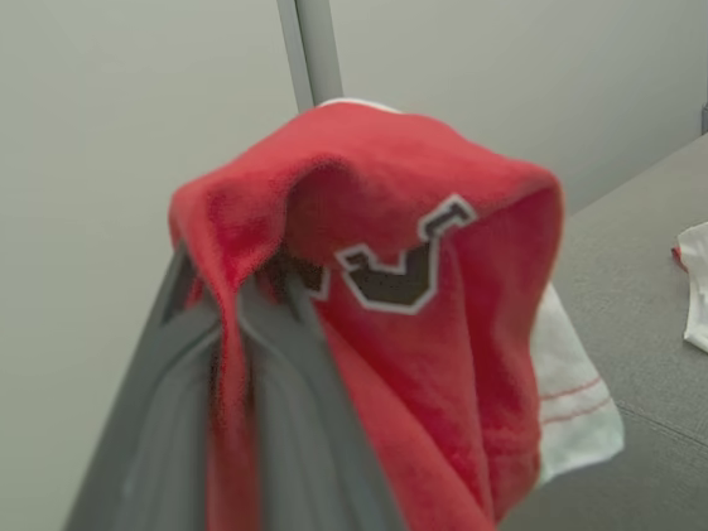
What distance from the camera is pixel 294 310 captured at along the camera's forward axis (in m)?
0.08

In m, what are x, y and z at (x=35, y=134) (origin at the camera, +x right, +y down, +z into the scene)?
(-0.308, -0.126, 0.552)

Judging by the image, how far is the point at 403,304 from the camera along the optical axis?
0.10 m

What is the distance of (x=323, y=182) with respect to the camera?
91 millimetres

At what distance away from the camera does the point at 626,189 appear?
32.13 inches

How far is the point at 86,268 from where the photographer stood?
0.63m

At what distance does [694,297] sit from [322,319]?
1.752ft

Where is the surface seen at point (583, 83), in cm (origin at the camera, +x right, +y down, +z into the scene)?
(41.1, -33.0, 115.5)

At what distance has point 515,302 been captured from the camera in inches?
4.75

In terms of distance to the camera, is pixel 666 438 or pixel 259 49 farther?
pixel 259 49

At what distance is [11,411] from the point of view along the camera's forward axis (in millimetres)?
611

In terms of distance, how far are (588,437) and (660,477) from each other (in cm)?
38.4

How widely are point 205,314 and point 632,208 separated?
0.74 m

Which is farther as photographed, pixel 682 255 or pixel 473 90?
pixel 473 90

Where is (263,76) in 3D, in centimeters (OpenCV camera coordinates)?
(-10.6, -22.7, 71.3)

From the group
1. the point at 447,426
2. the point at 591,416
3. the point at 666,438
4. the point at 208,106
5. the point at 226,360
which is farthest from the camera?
the point at 208,106

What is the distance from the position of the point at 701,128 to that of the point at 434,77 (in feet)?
2.93

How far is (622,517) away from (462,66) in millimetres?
646

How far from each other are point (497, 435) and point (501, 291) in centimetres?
2.7

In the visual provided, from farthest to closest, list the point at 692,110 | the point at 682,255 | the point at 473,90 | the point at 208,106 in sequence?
1. the point at 692,110
2. the point at 473,90
3. the point at 208,106
4. the point at 682,255

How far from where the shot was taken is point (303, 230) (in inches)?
3.73

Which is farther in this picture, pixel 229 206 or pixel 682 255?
pixel 682 255

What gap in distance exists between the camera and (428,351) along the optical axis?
100 mm
